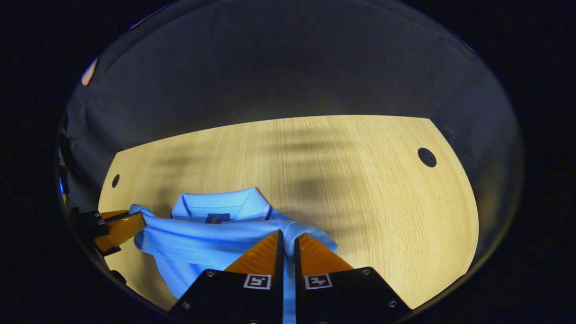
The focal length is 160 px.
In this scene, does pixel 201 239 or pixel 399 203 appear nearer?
pixel 201 239

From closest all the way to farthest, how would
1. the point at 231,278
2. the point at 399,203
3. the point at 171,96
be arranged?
the point at 231,278
the point at 399,203
the point at 171,96

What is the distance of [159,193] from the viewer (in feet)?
0.769

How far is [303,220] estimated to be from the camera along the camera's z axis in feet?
0.642

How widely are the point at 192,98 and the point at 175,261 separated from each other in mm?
324

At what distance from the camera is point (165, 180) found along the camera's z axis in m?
0.255

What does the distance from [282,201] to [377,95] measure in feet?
1.000

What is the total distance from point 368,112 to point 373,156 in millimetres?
143

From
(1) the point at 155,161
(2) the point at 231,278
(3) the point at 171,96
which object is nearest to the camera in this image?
(2) the point at 231,278

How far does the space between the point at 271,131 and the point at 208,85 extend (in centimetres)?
16.8

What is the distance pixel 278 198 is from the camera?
0.220 m

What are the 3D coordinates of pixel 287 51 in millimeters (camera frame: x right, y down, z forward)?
(0, -190, 182)

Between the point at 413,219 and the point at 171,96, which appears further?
the point at 171,96

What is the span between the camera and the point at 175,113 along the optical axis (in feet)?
0.875

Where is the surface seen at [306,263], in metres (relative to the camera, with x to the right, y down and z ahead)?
(0.013, 0.078, 0.085)

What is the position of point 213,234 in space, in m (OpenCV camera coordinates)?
(-0.090, 0.098, 0.155)

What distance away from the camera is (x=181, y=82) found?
0.198 m

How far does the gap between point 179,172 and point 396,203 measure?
404mm

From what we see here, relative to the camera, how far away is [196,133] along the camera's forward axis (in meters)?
0.346

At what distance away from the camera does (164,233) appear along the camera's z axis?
0.488 ft

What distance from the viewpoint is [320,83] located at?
0.803 ft

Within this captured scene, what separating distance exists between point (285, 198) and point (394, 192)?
0.177 m

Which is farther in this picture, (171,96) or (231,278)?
(171,96)
